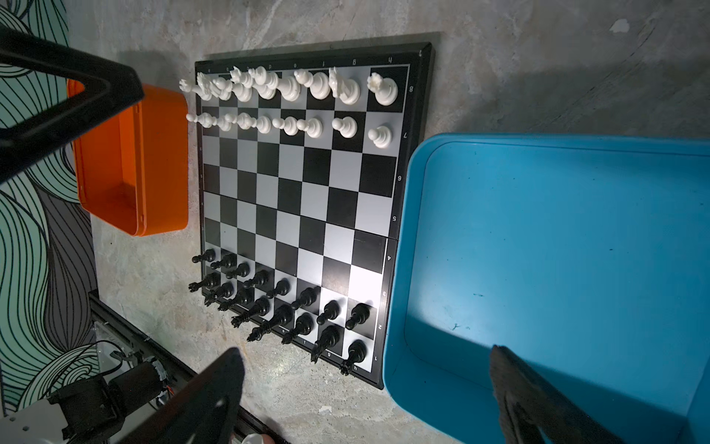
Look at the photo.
I'd like to know which is nearer the camera: the orange tray near 126,172 or the blue tray near 557,250.

the blue tray

Tell me if the spot at pixel 372,255 is nearer to the camera than 0.11 meters. (yes/no)

no

Taking 0.15 meters as the threshold, is the spot at pixel 196,206 beyond it from the camera? (yes/no)

yes

Say the depth of the spot at pixel 207,308. [meters] Roughly is fine.

0.38 meters

Taking depth into account, what's the distance between the spot at pixel 85,420 and the blue tray near 557,250 in meters? Roughly is fine.

0.60 meters

How distant is the spot at pixel 308,332 from the orange tray near 126,172 in meters? Roughly is fine.

0.43 meters

How far back from the lens is the spot at pixel 308,332 in meters? Roughly is fine.

0.26 meters

what depth is the spot at pixel 616,370 at
[meters] Roughly is fine.

0.17 meters

